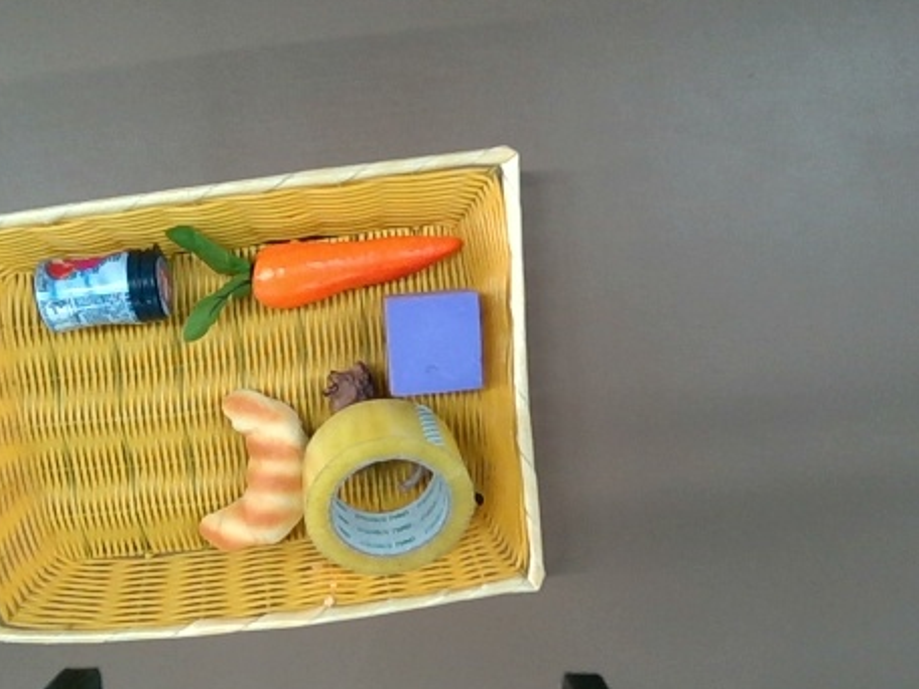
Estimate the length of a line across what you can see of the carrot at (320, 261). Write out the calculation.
Actual size ≈ 15.8 cm
Edges: (230, 276), (460, 239)
Apparent size = √((460 - 230)² + (276 - 239)²) = 233 px
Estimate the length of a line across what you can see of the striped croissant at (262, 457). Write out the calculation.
Actual size ≈ 10.6 cm
Edges: (246, 546), (273, 399)
Apparent size = √((273 - 246)² + (546 - 399)²) = 149 px
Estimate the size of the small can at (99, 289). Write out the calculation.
Actual size ≈ 8.3 cm
Edges: (37, 297), (167, 282)
Apparent size = √((167 - 37)² + (297 - 282)²) = 131 px
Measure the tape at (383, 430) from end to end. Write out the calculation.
Actual size ≈ 12.0 cm
Edges: (389, 399), (389, 573)
Apparent size = 573 - 399 = 174 px
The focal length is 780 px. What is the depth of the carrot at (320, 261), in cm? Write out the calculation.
Distance from the camera = focal length · actual size / apparent size = 780 · 15.8 / 233 = 52.9 cm
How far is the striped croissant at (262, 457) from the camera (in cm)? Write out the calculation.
Distance from the camera = focal length · actual size / apparent size = 780 · 10.6 / 149 = 55.5 cm
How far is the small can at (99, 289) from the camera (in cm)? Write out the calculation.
Distance from the camera = focal length · actual size / apparent size = 780 · 8.3 / 131 = 49.4 cm
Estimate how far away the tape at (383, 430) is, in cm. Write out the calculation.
Distance from the camera = focal length · actual size / apparent size = 780 · 12.0 / 174 = 53.8 cm
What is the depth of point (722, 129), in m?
0.533
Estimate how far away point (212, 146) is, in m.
0.534
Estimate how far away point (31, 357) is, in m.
0.555
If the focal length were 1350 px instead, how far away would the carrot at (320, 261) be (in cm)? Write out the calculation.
Distance from the camera = focal length · actual size / apparent size = 1350 · 15.8 / 233 = 91.5 cm
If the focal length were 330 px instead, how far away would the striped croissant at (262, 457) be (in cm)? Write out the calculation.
Distance from the camera = focal length · actual size / apparent size = 330 · 10.6 / 149 = 23.5 cm
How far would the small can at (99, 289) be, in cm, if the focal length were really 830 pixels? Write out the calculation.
Distance from the camera = focal length · actual size / apparent size = 830 · 8.3 / 131 = 52.6 cm
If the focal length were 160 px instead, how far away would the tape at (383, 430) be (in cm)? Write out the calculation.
Distance from the camera = focal length · actual size / apparent size = 160 · 12.0 / 174 = 11.0 cm
